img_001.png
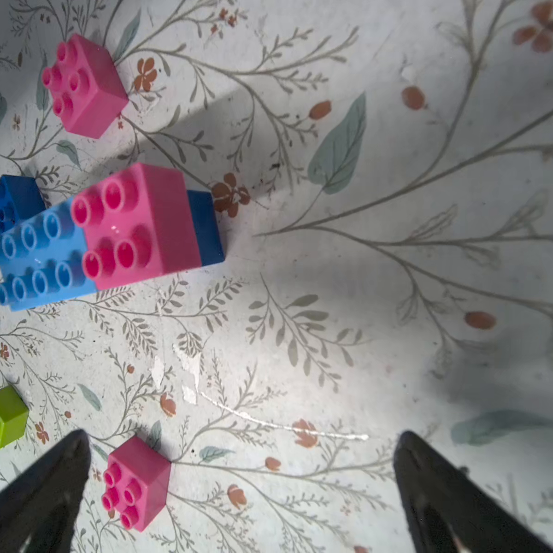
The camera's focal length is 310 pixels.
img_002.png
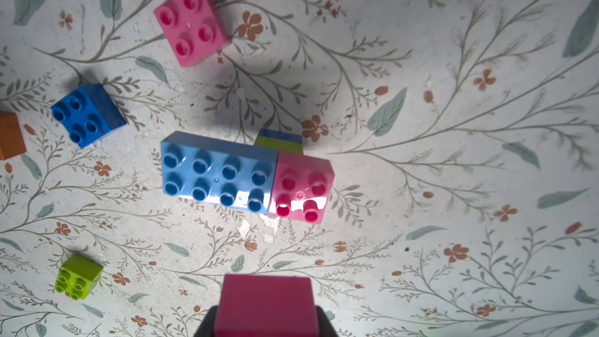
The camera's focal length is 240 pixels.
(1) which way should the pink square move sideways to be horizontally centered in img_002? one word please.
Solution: Right.
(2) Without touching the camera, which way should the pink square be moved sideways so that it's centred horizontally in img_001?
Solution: Right.
